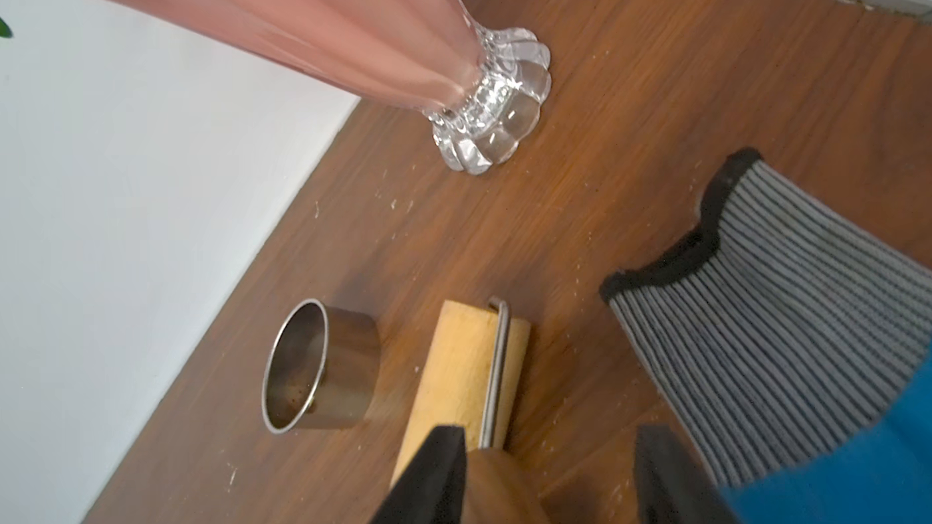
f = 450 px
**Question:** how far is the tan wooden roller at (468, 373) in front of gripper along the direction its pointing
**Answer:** 2.8 inches

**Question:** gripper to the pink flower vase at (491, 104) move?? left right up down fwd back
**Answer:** 0.9 inches to the left, 0.8 inches up, 7.2 inches forward

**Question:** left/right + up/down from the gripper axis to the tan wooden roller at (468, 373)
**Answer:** 1.0 inches to the left, 2.1 inches down

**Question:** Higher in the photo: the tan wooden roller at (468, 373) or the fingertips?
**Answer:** the tan wooden roller at (468, 373)

